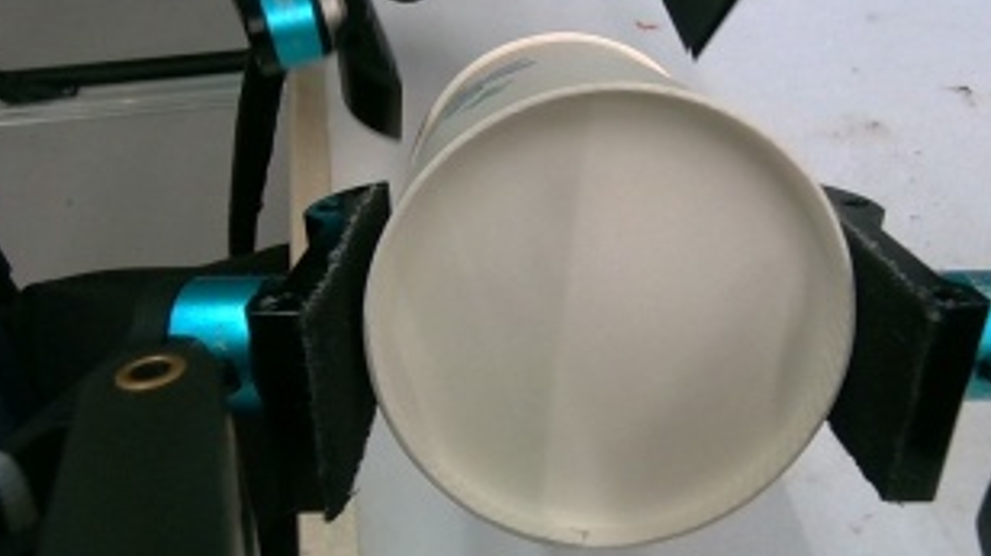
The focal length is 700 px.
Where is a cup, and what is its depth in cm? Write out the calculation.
Pixel: (606, 287)
Edge pixels: (408, 186), (805, 443)
Size in the image = sqrt((805 - 408)**2 + (443 - 186)**2) = 473 px
Physical size ~ 5.8 cm
Depth = focal length * physical size / size in the image = 700 * 5.8 / 473 = 8.6 cm
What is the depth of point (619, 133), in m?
0.080
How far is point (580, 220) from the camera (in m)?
0.082
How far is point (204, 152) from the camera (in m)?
1.206
